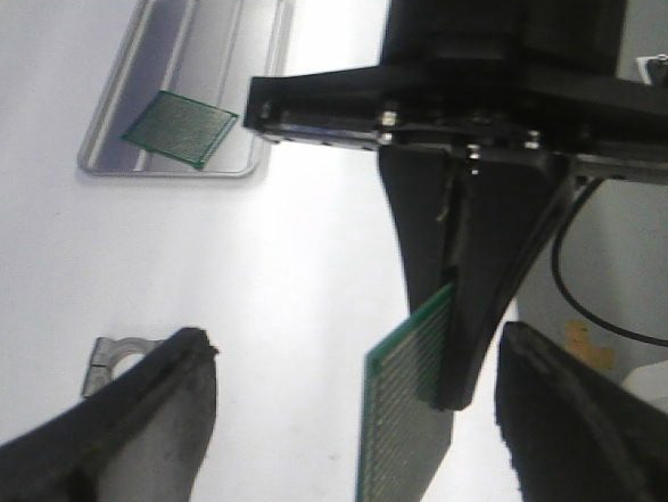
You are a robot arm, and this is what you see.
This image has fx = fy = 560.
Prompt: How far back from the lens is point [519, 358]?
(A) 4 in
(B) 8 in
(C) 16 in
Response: A

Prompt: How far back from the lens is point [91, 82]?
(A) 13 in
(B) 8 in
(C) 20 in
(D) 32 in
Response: C

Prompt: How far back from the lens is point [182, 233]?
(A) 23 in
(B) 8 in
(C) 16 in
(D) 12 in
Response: C

